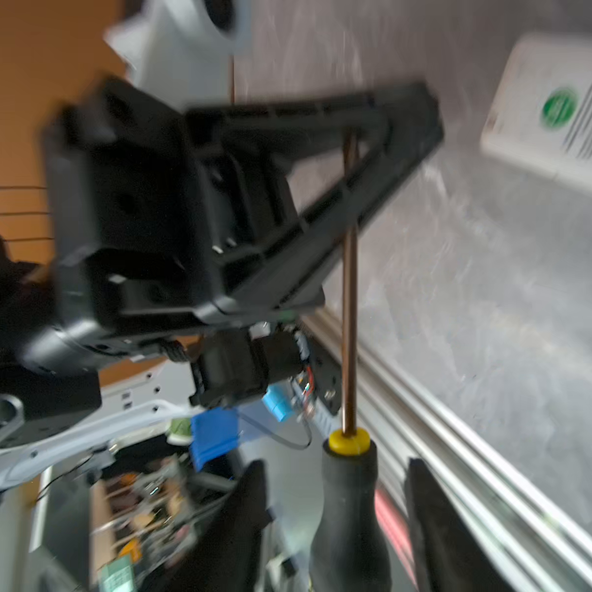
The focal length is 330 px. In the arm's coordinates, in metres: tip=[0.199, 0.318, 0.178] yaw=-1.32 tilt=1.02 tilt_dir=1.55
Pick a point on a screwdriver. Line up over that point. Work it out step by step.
Screwdriver: pixel (348, 547)
Where the gripper would land: (348, 467)
Gap right in the image ≈ 0.004 m
Gap up in the image ≈ -0.022 m
Image right, in the arm's axes = (cos(yaw), sin(yaw)) = (cos(-1.32), sin(-1.32)) = (0.248, -0.969)
Image up, in the arm's axes = (-sin(yaw), cos(yaw)) = (0.969, 0.248)
Move = gap right * image right + gap up * image up = 0.004 * (0.248, -0.969) + (-0.022) * (0.969, 0.248) = (-0.020, -0.009) m
Target = tip + move = (0.199, 0.318) + (-0.020, -0.009) = (0.179, 0.309) m
Length of the move = sqrt((-0.020)^2 + (-0.009)^2) = 0.022 m
Already lined up (within 0.02 m)? 0.022 >= 0.02, so no
